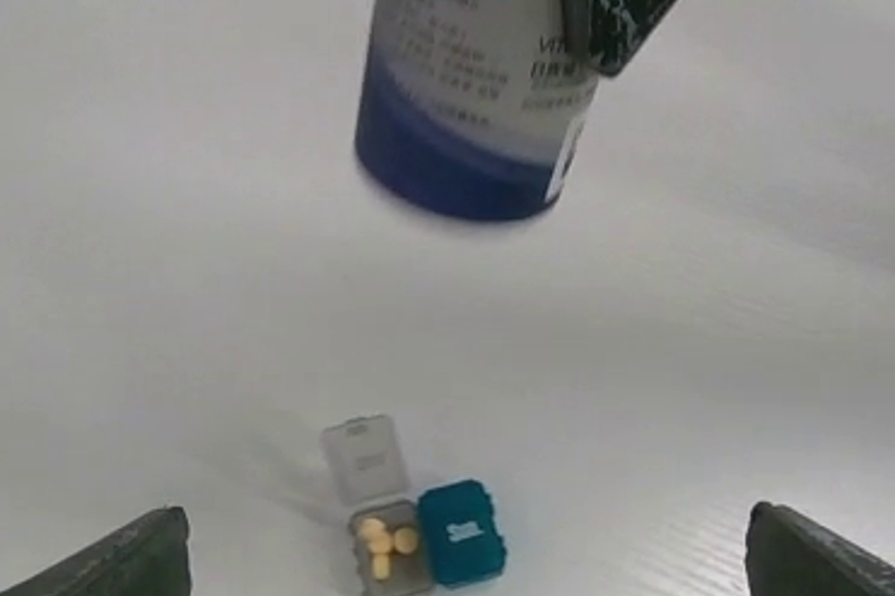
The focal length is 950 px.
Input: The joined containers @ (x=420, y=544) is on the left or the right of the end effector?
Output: Left
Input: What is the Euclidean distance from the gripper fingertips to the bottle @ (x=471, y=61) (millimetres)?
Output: 91 millimetres
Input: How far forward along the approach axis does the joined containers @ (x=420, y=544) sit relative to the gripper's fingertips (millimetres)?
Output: 122 millimetres
